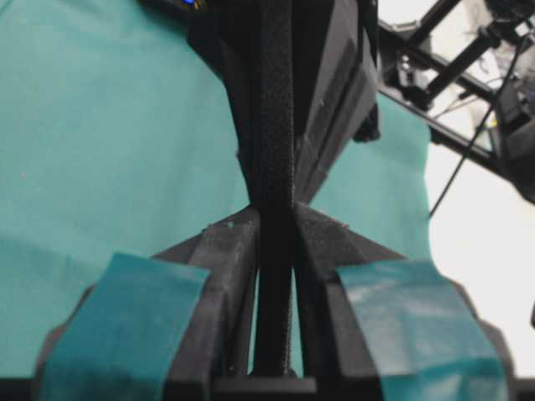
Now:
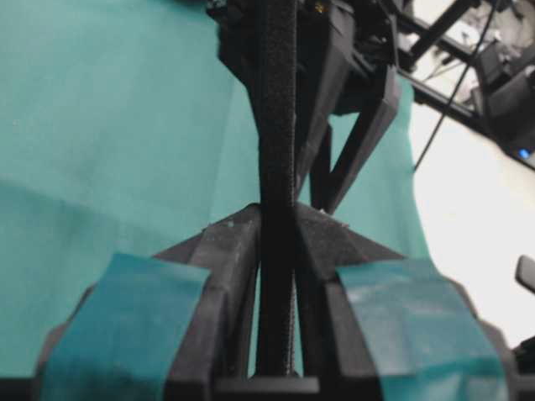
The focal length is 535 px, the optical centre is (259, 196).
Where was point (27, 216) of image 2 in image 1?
[31, 271]
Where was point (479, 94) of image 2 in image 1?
[497, 134]
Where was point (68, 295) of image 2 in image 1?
hidden
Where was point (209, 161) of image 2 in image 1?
[220, 210]
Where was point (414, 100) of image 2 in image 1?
[430, 140]
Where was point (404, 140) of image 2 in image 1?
[420, 185]
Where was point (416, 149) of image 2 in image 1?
[432, 195]
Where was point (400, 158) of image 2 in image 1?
[415, 204]
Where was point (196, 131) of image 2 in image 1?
[207, 178]
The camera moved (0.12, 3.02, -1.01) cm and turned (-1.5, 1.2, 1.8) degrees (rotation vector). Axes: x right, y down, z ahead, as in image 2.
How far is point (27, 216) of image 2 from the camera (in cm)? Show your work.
In image 1: (31, 271)
Lens distortion: small
Without the rotation = (31, 271) rotated by (1.5, -1.2, -1.8) degrees = (21, 265)
Disparity in y = 265 − 216 = 49 px
Pixels from centre = 265 − 196 = 69 px
Depth = (focal length × move down − pixels from centre × move ahead) ÷ disparity = (535 × 3.02 − 69 × (-1.01)) ÷ 49 = (1615.7 − (-69.69)) ÷ 49 = 1685.39 ÷ 49 = 34.4 cm
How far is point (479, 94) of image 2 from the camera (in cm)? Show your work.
In image 1: (497, 134)
Lens distortion: small
Without the rotation = (497, 134) rotated by (1.5, -1.2, -1.8) degrees = (482, 113)
Disparity in y = 113 − 94 = 19 px
Pixels from centre = 113 − 196 = -83 px
Depth = (focal length × move down − pixels from centre × move ahead) ÷ disparity = (535 × 3.02 − (-83) × (-1.01)) ÷ 19 = (1615.7 − 83.83) ÷ 19 = 1531.87 ÷ 19 = 80.6 cm
